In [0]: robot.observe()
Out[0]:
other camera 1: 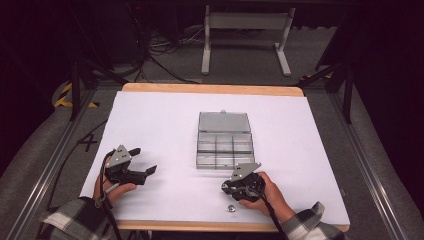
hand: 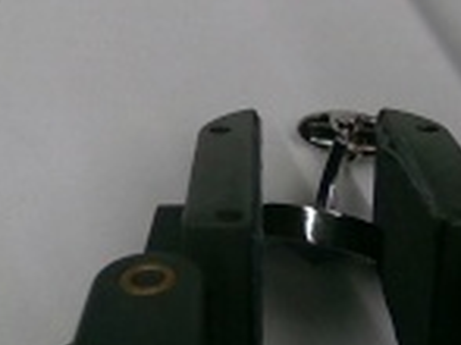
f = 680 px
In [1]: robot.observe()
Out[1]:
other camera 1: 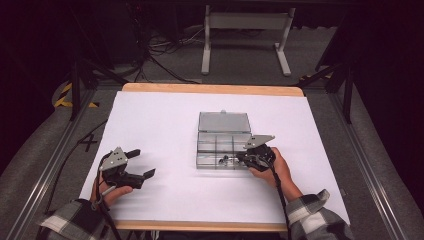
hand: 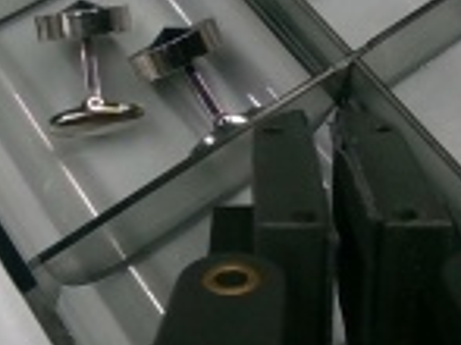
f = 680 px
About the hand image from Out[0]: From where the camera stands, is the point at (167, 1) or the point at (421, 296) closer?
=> the point at (421, 296)
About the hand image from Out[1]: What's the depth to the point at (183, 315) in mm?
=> 64 millimetres
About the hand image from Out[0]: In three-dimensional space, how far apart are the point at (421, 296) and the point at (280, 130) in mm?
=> 45 millimetres
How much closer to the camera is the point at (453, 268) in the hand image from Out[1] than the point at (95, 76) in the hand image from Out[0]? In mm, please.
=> 54 millimetres
